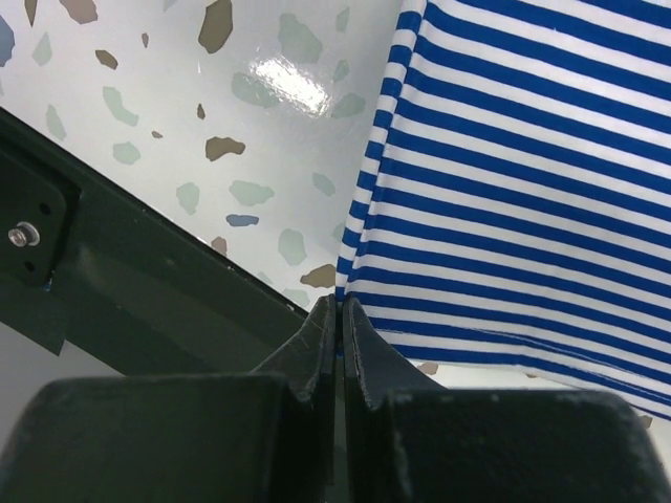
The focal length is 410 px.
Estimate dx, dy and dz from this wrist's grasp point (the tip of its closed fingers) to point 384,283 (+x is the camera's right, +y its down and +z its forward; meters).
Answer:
(0.019, -0.007, 0.031)

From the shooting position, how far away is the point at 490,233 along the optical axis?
16.7 cm

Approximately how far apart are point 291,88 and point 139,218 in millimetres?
101

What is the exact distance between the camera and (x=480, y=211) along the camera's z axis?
0.539ft

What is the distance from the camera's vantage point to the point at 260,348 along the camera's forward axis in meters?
0.222

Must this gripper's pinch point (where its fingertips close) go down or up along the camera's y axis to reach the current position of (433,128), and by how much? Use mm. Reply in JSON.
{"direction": "up", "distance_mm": 67}

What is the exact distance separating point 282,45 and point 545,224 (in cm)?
12.5

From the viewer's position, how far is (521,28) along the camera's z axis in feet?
0.453

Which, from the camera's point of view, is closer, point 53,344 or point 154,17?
point 154,17

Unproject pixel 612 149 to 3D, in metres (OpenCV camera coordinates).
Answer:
(0.098, -0.040, 0.149)

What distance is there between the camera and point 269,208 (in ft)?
0.618

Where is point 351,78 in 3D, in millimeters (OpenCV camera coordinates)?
(3, -69, 158)

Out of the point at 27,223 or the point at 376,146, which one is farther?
the point at 27,223

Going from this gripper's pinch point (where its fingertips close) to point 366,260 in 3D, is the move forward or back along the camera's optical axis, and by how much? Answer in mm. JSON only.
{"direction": "forward", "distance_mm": 27}

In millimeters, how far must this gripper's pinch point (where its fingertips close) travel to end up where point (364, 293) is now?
35

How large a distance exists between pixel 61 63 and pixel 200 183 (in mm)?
78

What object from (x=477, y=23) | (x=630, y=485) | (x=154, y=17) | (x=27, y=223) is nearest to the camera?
(x=630, y=485)

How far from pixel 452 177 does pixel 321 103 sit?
60 millimetres

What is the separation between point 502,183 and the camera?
0.159m

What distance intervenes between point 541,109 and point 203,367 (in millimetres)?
211

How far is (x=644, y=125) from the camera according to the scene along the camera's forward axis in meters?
0.144

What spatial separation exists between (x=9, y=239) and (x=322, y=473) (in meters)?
0.228

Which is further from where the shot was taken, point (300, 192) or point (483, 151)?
point (300, 192)

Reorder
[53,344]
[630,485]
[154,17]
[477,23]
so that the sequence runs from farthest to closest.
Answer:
[53,344], [154,17], [477,23], [630,485]

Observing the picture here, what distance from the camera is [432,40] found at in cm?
14.3

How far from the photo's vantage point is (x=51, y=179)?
0.197 meters

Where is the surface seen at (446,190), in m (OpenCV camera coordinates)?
(0.040, -0.027, 0.163)
